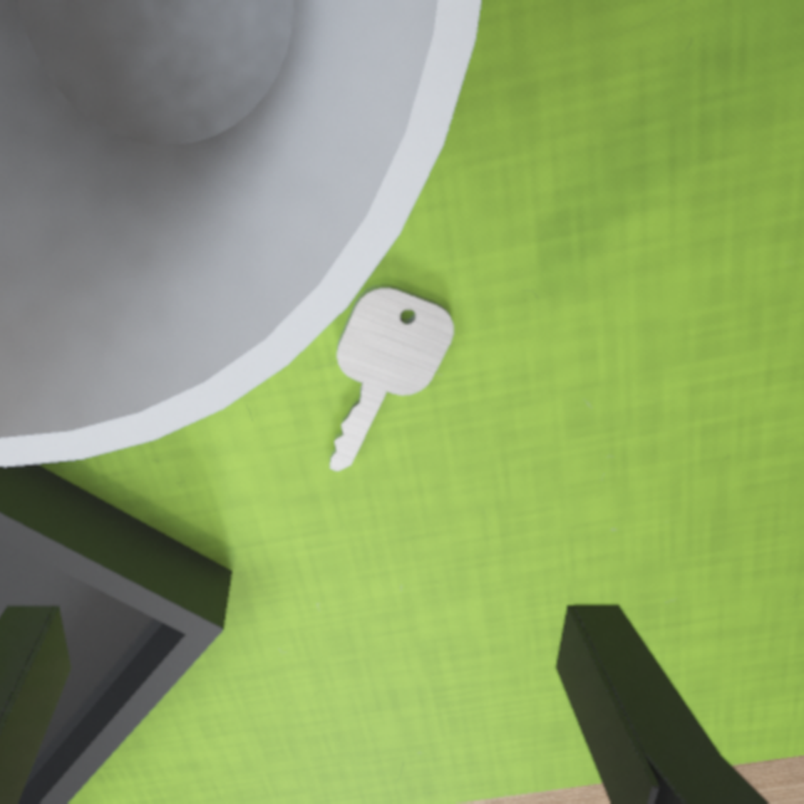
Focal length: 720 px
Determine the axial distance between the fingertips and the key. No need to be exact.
0.07m

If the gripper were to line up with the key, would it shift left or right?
Right

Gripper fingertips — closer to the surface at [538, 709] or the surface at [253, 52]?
The surface at [253, 52]

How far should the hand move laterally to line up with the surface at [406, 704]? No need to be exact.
0.03m to the right

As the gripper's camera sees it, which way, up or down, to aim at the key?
Up

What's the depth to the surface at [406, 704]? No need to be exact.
0.23m

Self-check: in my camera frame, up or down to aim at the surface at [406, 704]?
Down

